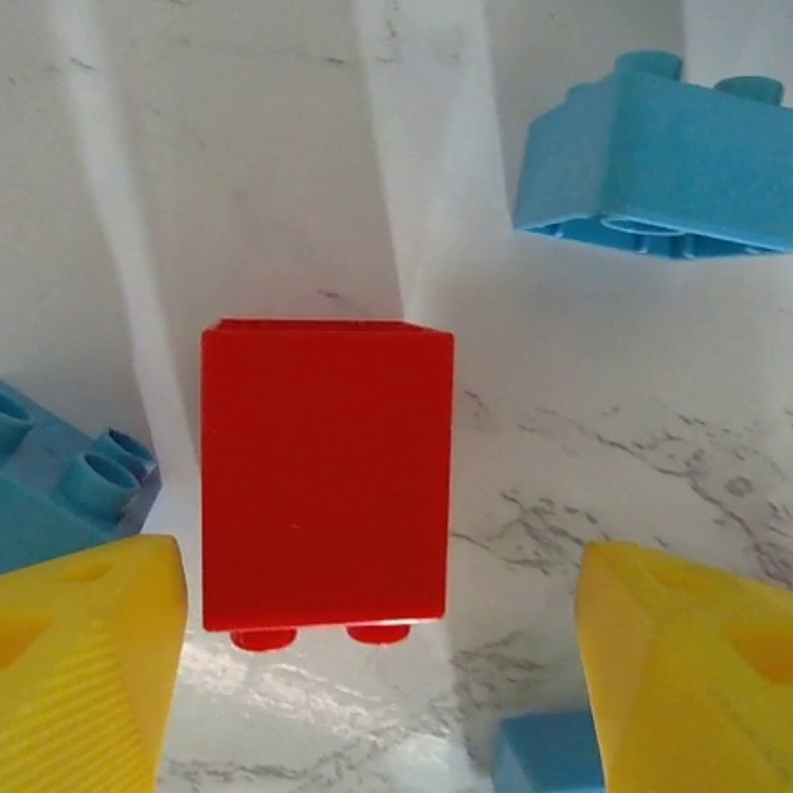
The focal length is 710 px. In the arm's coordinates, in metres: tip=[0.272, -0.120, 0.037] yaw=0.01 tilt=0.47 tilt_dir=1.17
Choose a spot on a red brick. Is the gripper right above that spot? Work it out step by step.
Red brick: pixel (324, 475)
Going straight down, the gripper lands at: (381, 575)
Error right in the image ≈ -0.008 m
Error up in the image ≈ 0.014 m
Image right, in the arm's axes = (cos(yaw), sin(yaw)) = (cos(0.01), sin(0.01)) = (1.000, 0.010)
Image up, in the arm's axes = (-sin(yaw), cos(yaw)) = (-0.010, 1.000)
Move = error right · image right + error up · image up = -0.008 · (1.000, 0.010) + 0.014 · (-0.010, 1.000) = (-0.008, 0.014) m
New position = tip + move = (0.272, -0.120) + (-0.008, 0.014) = (0.264, -0.106) m
Length of the move = √((-0.008)² + 0.014²) = 0.016 m
Lined up (within 0.02 m)? 0.016 < 0.02, so yes
